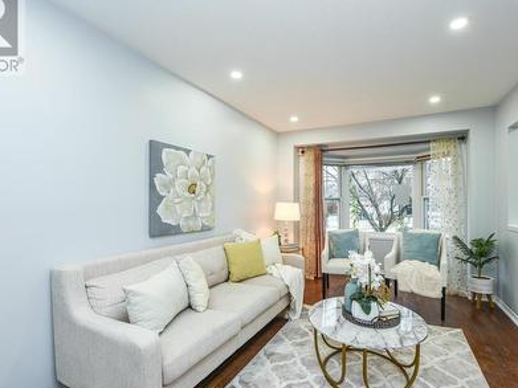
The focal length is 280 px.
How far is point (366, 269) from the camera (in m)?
2.051
